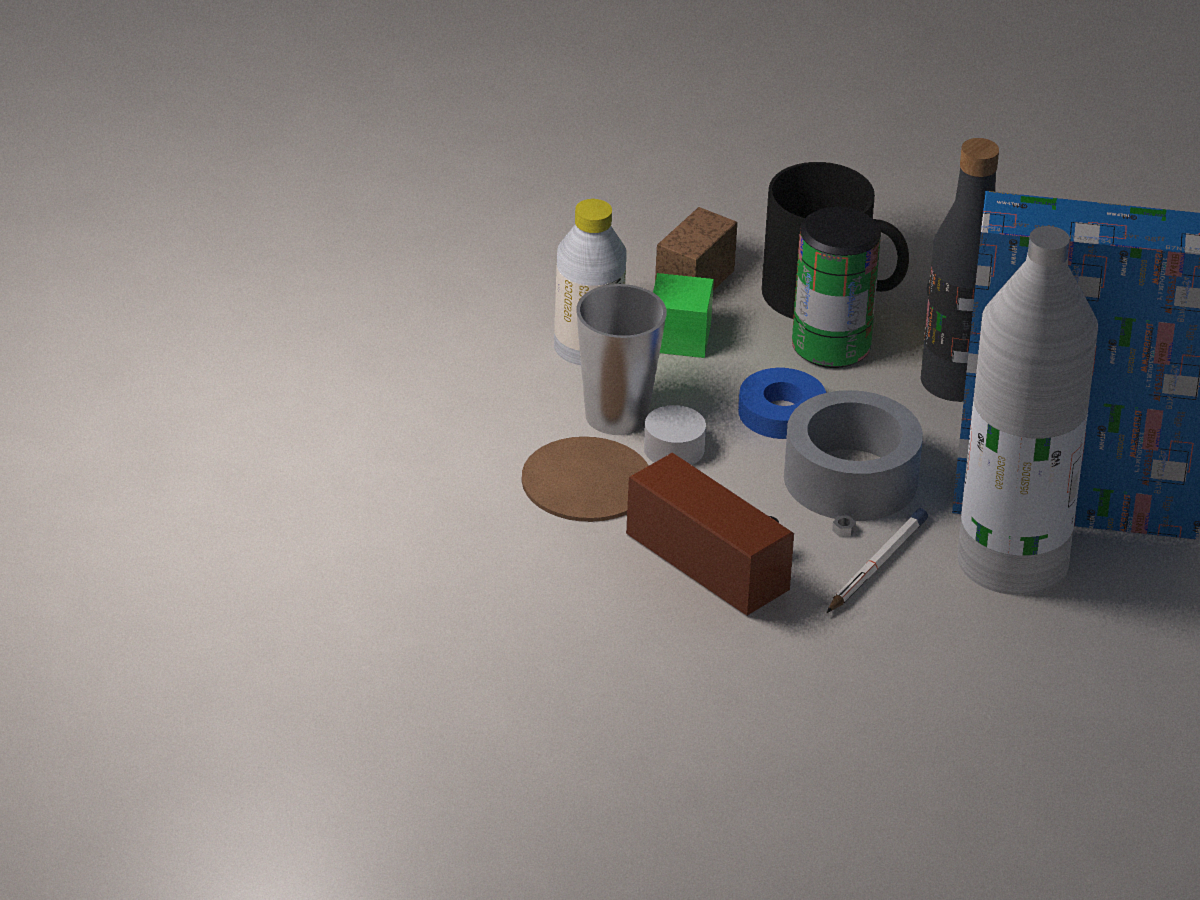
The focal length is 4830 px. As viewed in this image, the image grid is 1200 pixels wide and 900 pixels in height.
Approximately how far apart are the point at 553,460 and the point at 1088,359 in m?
0.47

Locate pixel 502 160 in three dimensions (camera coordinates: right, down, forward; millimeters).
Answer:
(-85, -252, 4211)

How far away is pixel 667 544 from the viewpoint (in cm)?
377.3

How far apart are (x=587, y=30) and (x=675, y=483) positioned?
73.7cm

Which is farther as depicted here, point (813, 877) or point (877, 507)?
point (877, 507)

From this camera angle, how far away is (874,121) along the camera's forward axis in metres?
4.28

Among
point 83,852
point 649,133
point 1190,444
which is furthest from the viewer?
point 649,133

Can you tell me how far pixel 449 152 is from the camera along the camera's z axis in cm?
421.8

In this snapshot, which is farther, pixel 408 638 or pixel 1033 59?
pixel 1033 59

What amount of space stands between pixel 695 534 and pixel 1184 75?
863 millimetres

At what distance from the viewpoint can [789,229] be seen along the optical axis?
399.2cm

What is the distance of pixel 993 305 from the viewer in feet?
11.98

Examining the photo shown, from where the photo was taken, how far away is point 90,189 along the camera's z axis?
415.5 cm

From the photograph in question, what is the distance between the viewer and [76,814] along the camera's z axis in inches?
139.08

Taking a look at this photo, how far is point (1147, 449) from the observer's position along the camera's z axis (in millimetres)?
3782

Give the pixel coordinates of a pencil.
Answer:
[879, 558]

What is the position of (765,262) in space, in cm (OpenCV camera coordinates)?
(13.8, -15.7, 404.5)

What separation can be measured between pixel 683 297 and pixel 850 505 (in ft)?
0.87
